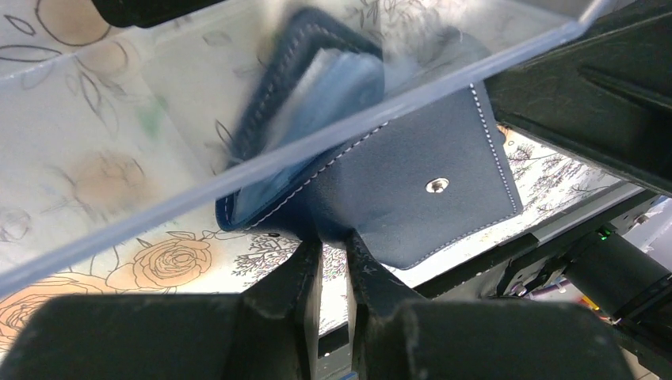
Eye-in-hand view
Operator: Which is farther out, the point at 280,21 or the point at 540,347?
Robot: The point at 280,21.
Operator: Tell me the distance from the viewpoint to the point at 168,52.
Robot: Approximately 8.0 centimeters.
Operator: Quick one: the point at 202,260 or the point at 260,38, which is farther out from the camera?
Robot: The point at 202,260.
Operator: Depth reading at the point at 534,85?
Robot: Approximately 11.1 centimeters.
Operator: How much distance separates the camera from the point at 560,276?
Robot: Approximately 34.2 centimeters.
